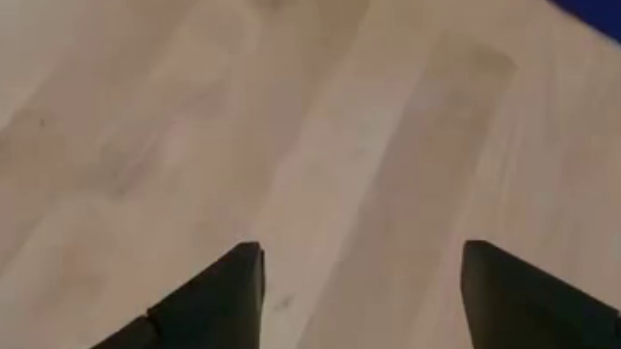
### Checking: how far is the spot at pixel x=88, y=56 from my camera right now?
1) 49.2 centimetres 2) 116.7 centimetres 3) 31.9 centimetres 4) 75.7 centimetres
3

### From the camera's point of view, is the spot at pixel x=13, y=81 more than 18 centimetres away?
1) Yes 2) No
1

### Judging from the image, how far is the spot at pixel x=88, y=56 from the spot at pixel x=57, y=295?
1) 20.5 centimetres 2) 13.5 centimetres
2

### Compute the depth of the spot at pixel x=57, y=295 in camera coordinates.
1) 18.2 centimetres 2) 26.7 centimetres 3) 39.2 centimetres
2

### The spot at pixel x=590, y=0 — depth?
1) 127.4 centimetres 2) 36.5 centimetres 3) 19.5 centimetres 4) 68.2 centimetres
2

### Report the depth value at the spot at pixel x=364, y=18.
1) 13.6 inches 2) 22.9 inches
1

